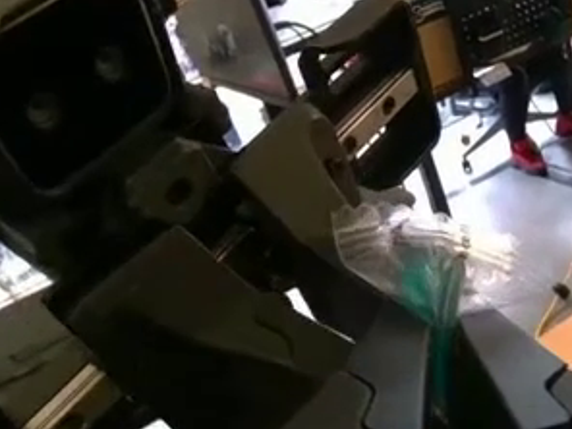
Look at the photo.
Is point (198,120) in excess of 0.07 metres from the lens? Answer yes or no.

Yes.

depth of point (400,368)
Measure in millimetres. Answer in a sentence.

Point (400,368) has a depth from the camera of 72 millimetres.

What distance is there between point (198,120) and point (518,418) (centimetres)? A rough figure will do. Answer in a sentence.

The vector from point (198,120) to point (518,418) has a length of 13 centimetres.

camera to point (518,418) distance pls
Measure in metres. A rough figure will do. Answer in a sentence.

Point (518,418) lies at roughly 0.06 metres from the camera.

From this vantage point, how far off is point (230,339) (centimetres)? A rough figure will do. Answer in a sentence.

Point (230,339) sits 13 centimetres from the camera.

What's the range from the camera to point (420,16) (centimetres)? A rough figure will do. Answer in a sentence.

Point (420,16) has a depth from the camera of 211 centimetres.

